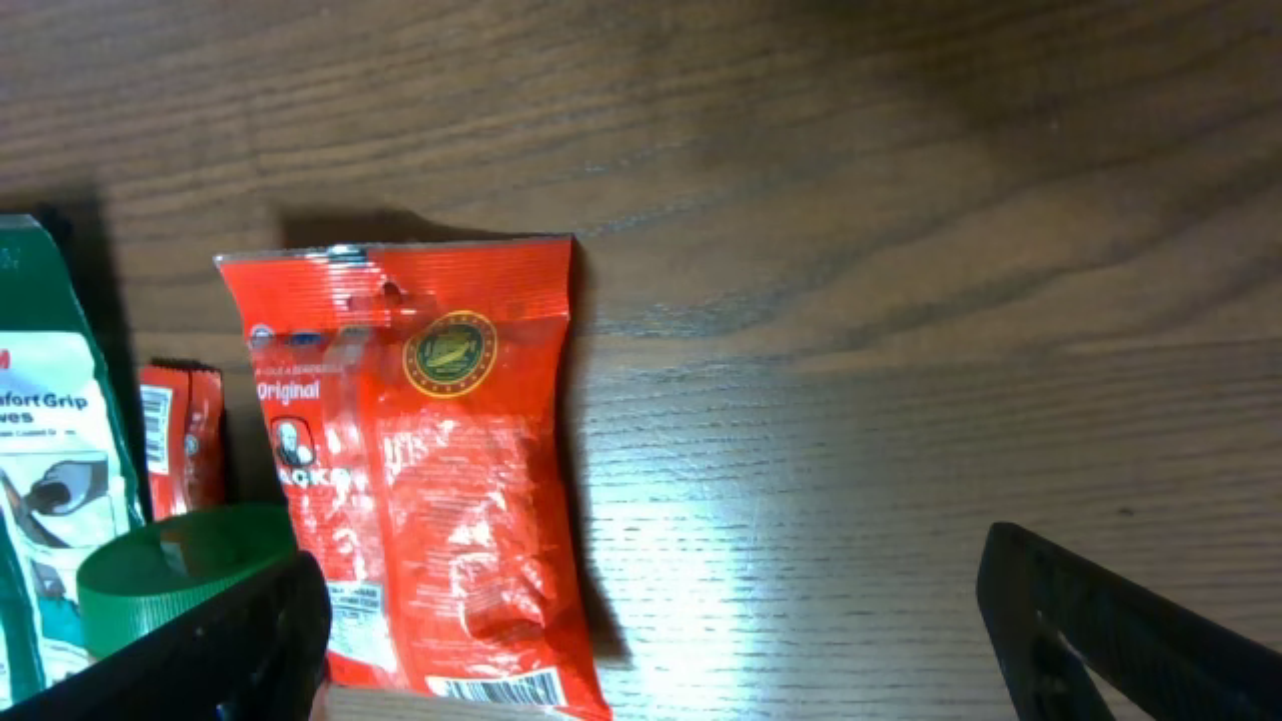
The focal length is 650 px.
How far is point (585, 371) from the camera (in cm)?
20.8
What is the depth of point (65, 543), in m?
0.257
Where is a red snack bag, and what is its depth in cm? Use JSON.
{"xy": [407, 333], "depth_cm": 19.8}
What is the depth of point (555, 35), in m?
0.188
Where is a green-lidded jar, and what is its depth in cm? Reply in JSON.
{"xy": [181, 559], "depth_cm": 21.0}
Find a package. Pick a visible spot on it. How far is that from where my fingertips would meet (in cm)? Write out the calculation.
Where the fingertips would meet: at (633, 596), depth ≈ 9.5 cm
Package: at (181, 389), depth ≈ 24.2 cm
Ahead = object depth - fingertip depth = 24.2 - 9.5 = 14.7 cm
Right of the fingertips ≈ -17.0 cm
Down from the fingertips ≈ -2.3 cm
Straight-line distance = √(ahead² + right² + down²) = √(14.7² + (-17.0)² + (-2.3)²) = 22.6 cm
